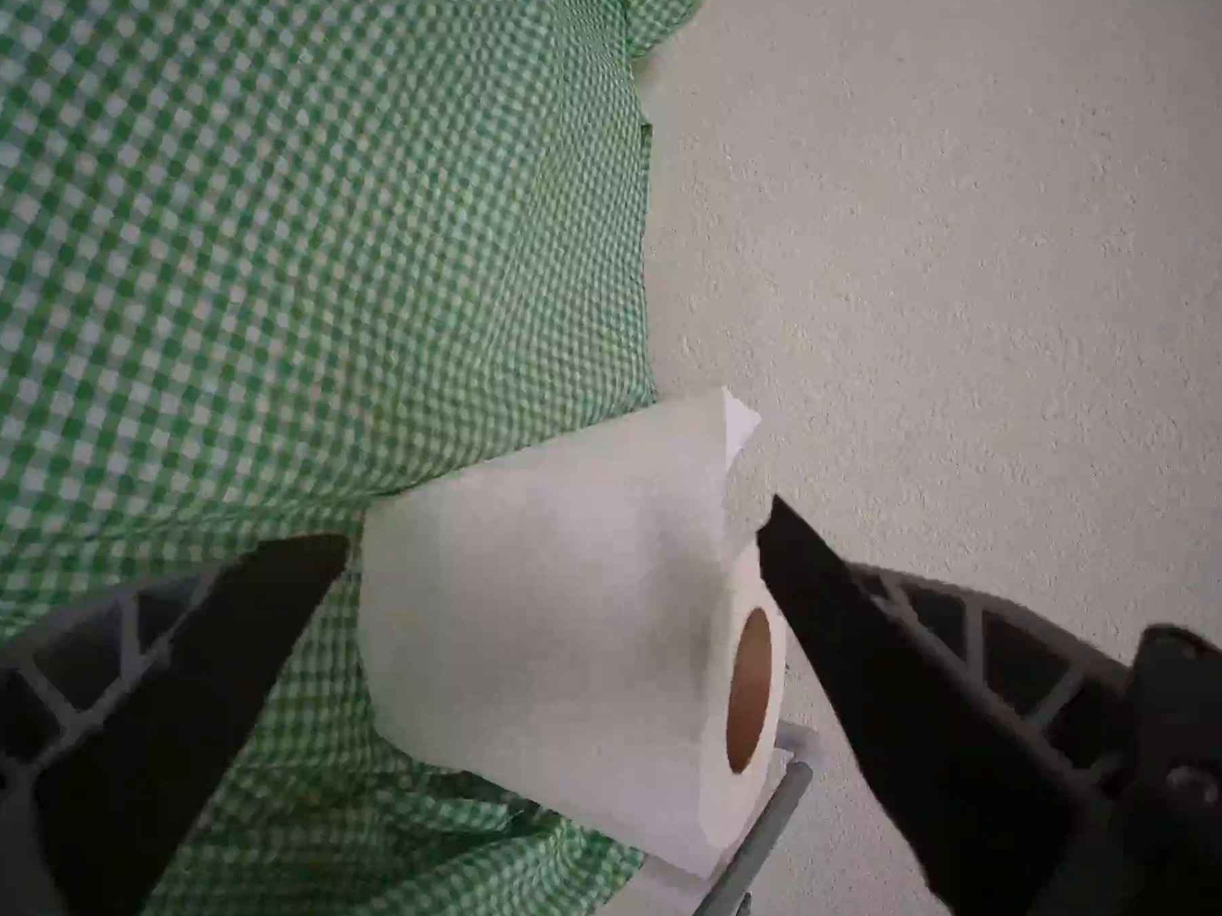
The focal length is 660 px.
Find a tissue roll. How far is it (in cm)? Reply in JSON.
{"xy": [583, 636], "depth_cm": 16.1}
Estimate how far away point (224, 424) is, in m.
0.13
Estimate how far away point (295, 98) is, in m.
0.15
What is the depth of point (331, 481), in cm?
15.8
